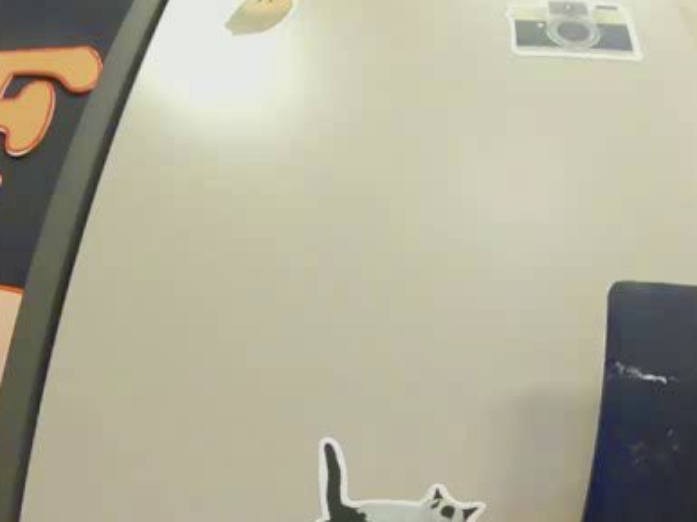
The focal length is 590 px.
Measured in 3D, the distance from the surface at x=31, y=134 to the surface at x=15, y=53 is 15.0 cm.
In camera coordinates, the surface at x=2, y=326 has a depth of 53.2 cm.
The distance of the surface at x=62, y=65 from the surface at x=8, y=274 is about 31.4 cm.
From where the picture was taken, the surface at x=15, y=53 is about 61.9 cm away.
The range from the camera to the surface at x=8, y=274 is 55.3 cm.
